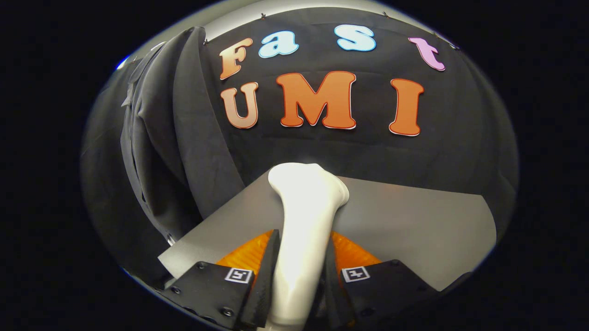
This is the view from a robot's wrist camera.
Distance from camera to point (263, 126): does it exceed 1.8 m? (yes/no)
no

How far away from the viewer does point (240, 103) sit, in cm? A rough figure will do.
around 79 cm

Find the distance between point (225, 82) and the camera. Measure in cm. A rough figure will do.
around 75 cm

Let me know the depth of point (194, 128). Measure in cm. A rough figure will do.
around 16 cm

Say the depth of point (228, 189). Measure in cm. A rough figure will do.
around 24 cm

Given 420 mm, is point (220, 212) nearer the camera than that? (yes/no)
yes

